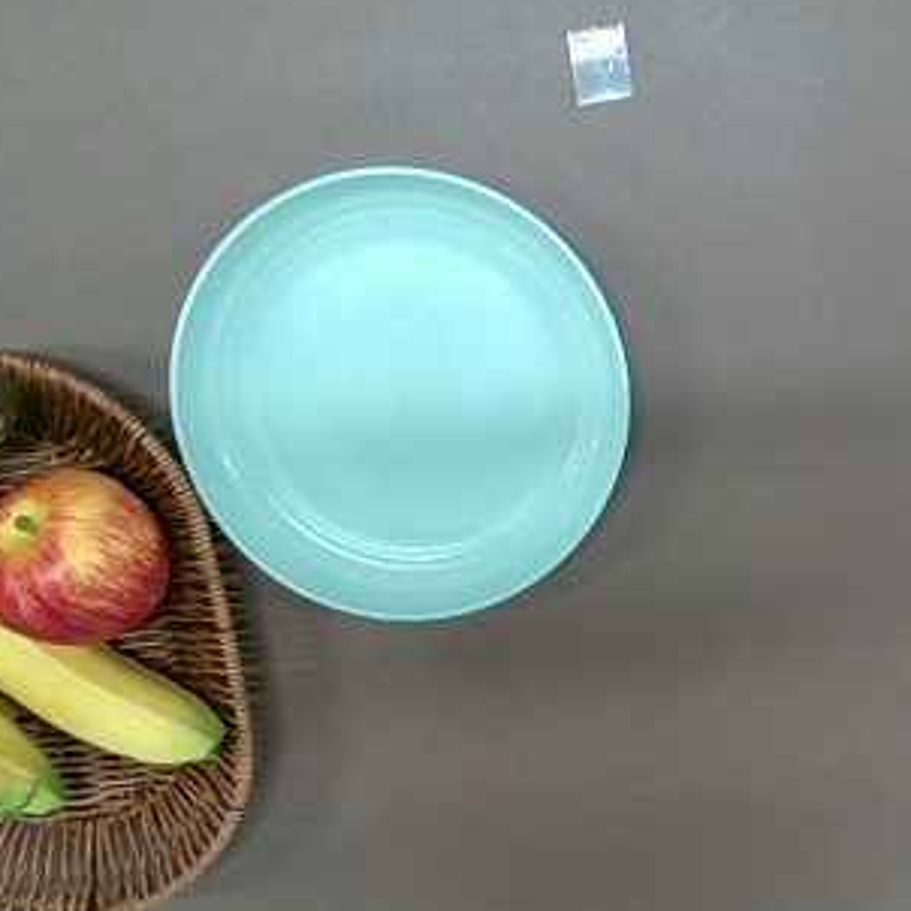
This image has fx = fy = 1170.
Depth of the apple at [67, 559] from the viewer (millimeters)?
Around 479 millimeters.
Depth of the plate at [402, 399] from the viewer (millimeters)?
Around 525 millimeters.
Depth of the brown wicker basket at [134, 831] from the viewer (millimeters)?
Around 574 millimeters.
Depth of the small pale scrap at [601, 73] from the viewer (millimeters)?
Around 492 millimeters.
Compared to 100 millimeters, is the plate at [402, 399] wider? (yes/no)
Yes.
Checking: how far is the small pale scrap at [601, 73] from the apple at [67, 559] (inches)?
Around 11.8 inches.
